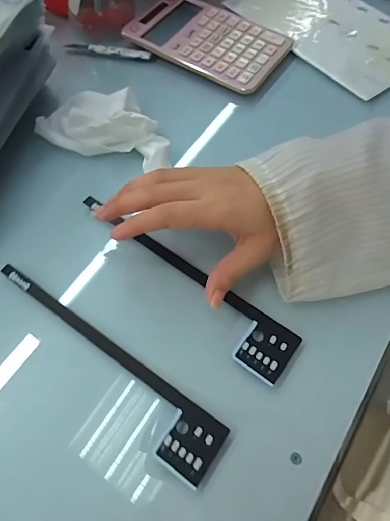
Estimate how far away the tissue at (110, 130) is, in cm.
37.9
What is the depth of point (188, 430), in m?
0.287
